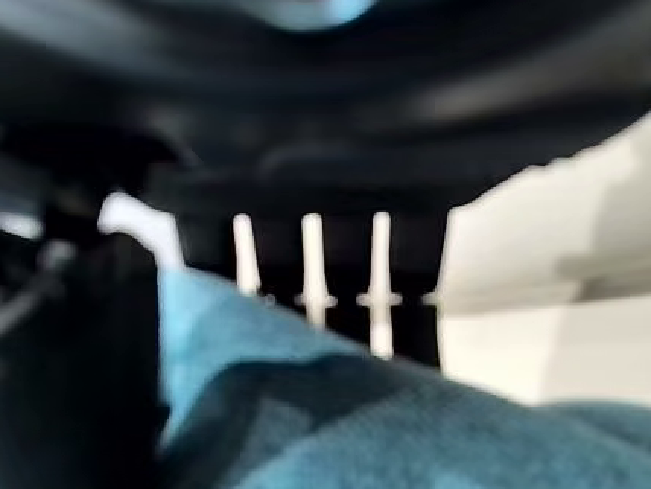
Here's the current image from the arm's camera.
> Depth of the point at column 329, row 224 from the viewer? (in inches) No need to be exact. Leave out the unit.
4
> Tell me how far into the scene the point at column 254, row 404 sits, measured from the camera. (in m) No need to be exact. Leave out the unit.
0.08
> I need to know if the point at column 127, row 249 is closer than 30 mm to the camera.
no
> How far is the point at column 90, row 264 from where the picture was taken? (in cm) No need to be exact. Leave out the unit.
6
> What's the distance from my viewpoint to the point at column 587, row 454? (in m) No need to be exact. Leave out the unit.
0.06
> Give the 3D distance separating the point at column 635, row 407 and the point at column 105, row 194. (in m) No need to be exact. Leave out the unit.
0.09
